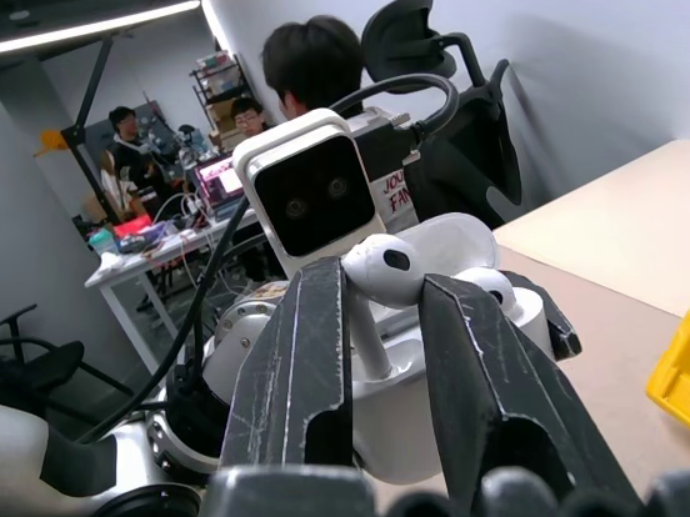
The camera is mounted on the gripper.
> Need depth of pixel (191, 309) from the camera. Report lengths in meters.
The camera is 0.266 meters from pixel (191, 309).
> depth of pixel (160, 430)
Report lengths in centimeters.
Roughly 28.7 centimeters from the viewpoint.
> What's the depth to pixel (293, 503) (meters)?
0.044 meters from the camera.
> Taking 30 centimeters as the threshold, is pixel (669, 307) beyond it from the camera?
yep
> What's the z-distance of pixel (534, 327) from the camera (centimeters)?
12.1 centimeters from the camera.
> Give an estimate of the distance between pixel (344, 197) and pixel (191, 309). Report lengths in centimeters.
Close to 12.9 centimeters.
